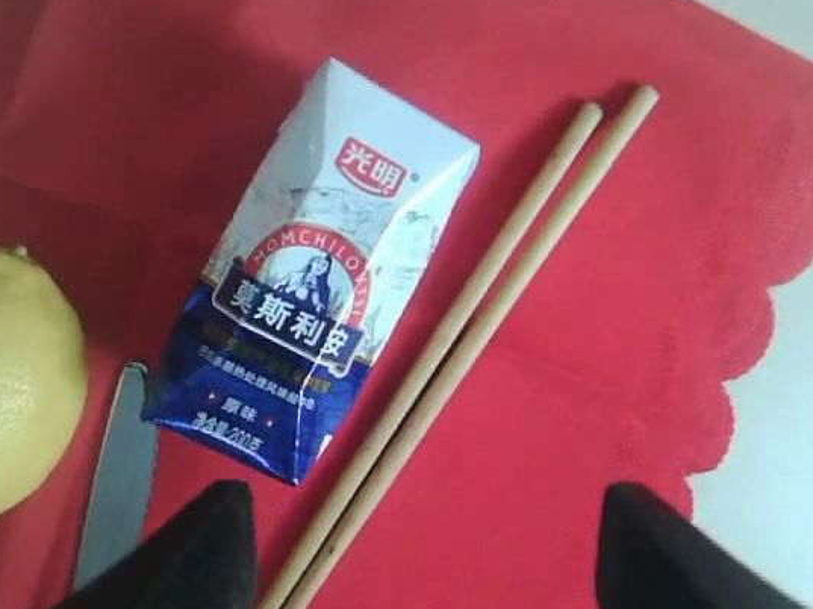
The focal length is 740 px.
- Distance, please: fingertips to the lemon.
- ~123 mm
